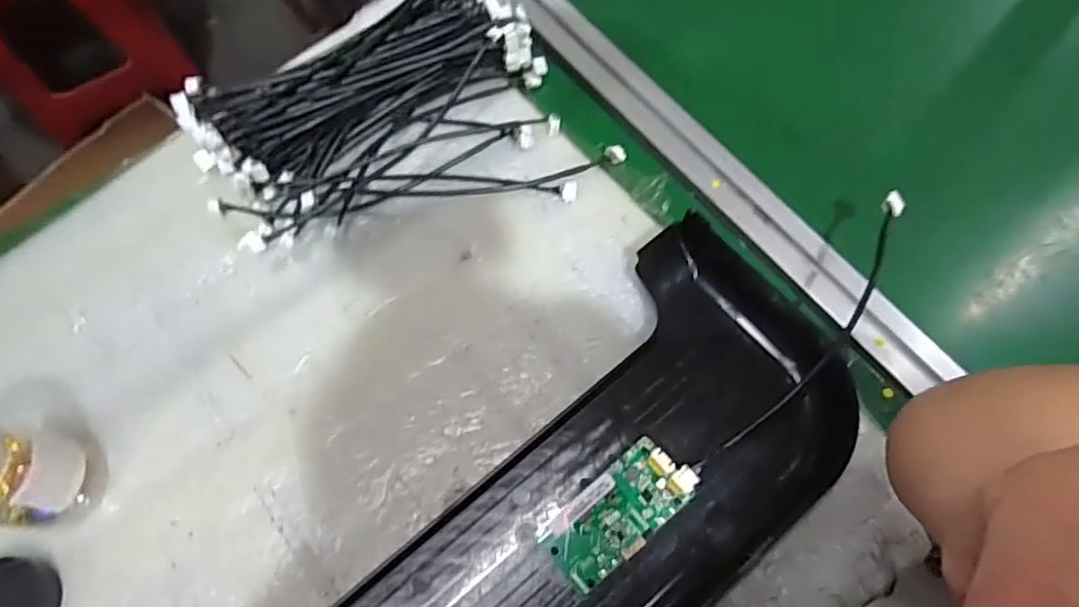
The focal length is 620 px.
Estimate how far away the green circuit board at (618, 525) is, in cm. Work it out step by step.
Edges: (565, 580), (691, 467)
Real size ~ 10.5 cm
Size in pixels = sqrt((691 - 565)**2 + (580 - 467)**2) = 169 px
Distance = focal length * real size / size in pixels = 620 * 10.5 / 169 = 38.5 cm
